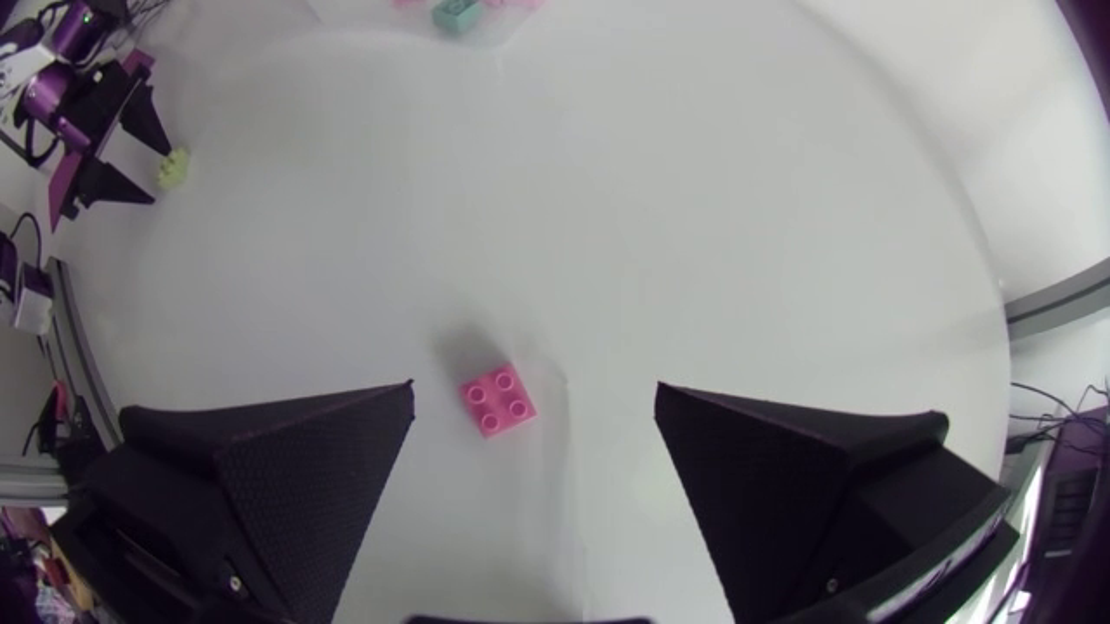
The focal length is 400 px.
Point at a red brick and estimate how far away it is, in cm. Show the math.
Position in the image: (498, 399)
Edge pixels: (484, 374), (510, 429)
Size in pixels = sqrt((510 - 484)^2 + (429 - 374)^2) = 61 px
Physical size: about 3.3 cm
Distance from the camera = focal length * physical size / size in pixels = 400 * 3.3 / 61 = 21.6 cm
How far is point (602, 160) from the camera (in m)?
0.258
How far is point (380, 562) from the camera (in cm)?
18.9
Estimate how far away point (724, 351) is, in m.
0.227
